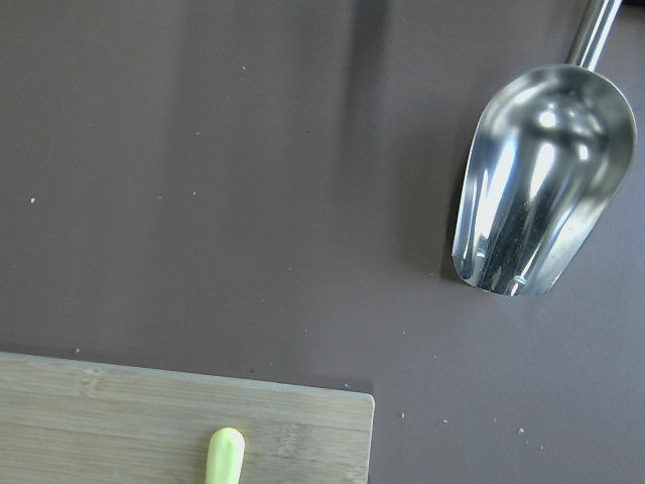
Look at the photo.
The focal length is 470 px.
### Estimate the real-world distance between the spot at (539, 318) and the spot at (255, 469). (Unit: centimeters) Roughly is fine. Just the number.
22

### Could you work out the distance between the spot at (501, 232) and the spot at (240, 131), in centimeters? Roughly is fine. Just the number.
19

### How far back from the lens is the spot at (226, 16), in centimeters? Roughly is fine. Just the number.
34

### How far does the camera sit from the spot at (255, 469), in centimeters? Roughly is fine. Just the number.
30

